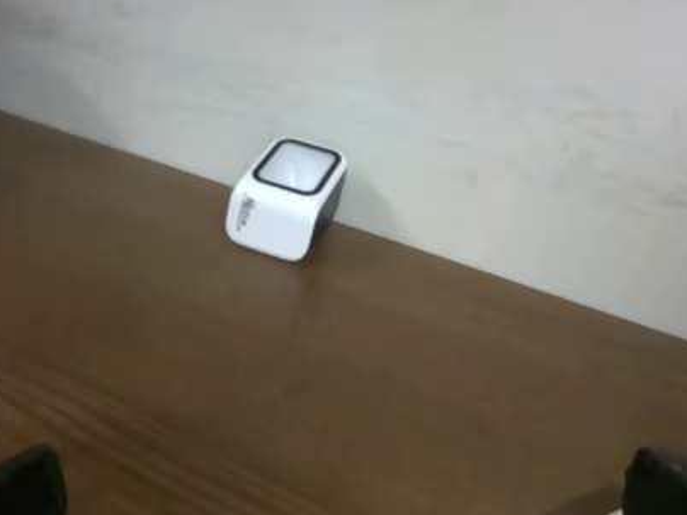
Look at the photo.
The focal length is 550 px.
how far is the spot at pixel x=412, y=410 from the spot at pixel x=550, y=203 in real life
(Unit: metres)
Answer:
0.304 metres
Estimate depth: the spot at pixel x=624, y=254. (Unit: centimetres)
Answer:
57.2 centimetres
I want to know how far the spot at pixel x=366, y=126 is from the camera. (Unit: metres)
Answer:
0.620 metres
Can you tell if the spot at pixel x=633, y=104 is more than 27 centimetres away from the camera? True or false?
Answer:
True
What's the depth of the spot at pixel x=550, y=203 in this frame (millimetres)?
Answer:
580 millimetres
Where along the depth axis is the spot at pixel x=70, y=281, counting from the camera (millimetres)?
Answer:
442 millimetres
